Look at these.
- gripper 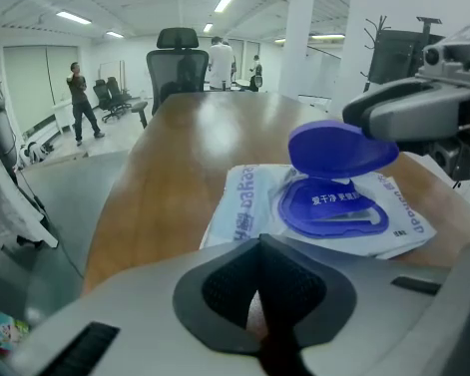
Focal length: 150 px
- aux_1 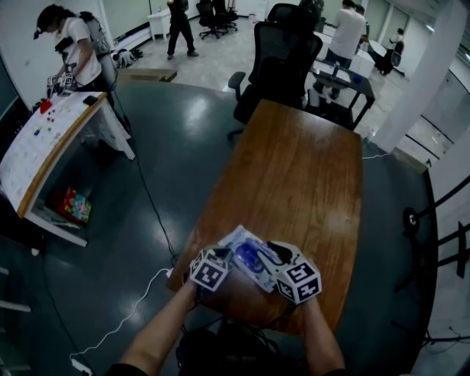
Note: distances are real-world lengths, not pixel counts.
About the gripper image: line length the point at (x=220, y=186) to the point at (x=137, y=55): 6737 millimeters
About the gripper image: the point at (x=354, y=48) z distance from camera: 1147 millimeters
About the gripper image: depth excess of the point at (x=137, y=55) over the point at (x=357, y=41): 2646 millimeters
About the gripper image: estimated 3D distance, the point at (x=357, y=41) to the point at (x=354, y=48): 116 millimeters
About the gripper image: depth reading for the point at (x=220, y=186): 169 millimeters
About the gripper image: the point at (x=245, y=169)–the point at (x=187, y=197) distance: 68 millimeters
